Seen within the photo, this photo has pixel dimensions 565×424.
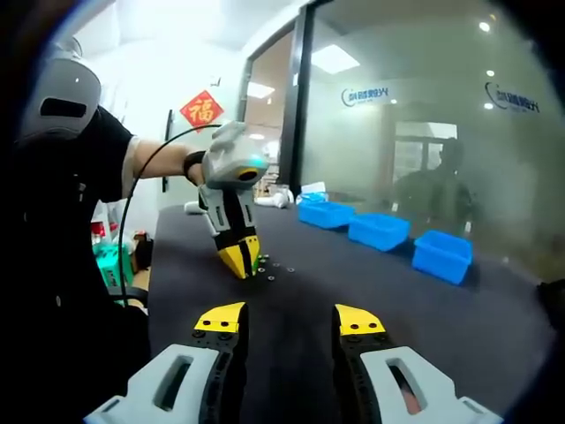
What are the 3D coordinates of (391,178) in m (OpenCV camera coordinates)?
(0.367, -0.143, 0.602)

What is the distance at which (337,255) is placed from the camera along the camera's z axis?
33.9 centimetres

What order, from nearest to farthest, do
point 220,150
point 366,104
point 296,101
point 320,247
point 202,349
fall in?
point 202,349
point 220,150
point 320,247
point 366,104
point 296,101

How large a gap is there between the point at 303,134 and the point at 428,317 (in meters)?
1.007

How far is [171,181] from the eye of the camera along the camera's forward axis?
148.7 cm

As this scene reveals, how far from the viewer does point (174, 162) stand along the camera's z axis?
25.1 cm

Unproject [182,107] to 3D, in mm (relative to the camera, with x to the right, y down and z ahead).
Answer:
(-1035, -1057, 1329)

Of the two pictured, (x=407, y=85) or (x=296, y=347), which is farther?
(x=407, y=85)

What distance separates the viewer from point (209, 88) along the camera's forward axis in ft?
4.591

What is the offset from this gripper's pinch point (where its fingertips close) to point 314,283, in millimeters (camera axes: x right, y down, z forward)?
(21, 34, 113)

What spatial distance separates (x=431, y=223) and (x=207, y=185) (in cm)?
63.4

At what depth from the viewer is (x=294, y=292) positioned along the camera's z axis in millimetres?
217

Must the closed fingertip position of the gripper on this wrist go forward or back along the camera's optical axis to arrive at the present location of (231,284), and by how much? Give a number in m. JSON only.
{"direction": "forward", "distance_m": 0.093}

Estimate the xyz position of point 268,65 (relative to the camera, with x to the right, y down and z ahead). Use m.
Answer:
(-0.208, -1.435, 1.321)

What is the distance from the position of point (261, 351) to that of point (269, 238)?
28.3cm

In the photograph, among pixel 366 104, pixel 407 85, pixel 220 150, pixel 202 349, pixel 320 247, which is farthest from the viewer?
pixel 366 104

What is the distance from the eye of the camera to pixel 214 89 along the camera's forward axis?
1.431m

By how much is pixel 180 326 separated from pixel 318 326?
13.5 centimetres

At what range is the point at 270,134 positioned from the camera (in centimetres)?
141.7

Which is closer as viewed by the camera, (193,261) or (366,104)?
(193,261)

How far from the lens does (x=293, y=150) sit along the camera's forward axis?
38.62 inches

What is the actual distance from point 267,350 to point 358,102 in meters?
0.865

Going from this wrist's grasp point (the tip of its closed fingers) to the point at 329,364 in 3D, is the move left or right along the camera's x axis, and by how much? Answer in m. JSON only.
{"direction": "right", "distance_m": 0.020}

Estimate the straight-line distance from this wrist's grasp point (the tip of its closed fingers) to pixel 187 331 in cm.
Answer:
11.7

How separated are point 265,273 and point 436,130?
0.656 metres

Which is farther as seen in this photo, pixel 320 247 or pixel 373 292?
pixel 320 247

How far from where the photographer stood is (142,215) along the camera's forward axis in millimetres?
1391
